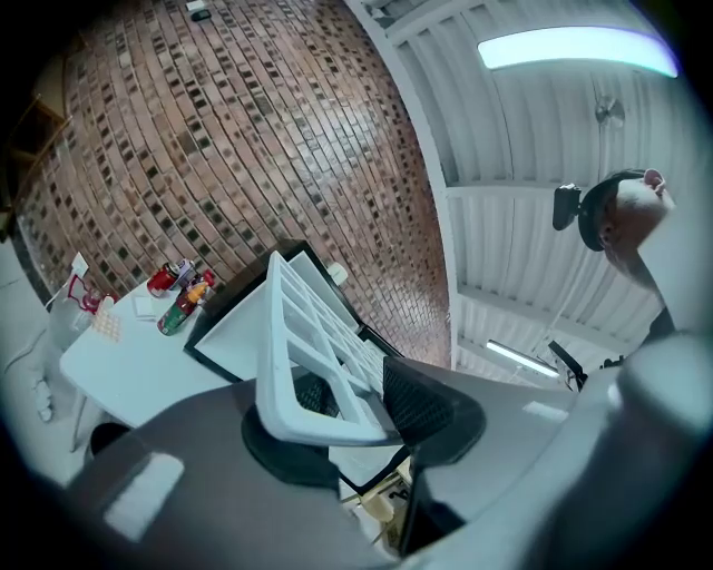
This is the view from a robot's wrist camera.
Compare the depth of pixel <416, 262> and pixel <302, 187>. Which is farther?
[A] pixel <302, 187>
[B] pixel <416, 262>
B
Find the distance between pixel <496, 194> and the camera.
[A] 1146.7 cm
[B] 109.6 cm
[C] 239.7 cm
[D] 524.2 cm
B
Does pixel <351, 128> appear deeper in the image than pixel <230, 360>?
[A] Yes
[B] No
A
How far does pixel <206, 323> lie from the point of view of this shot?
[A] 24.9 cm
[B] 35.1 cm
B
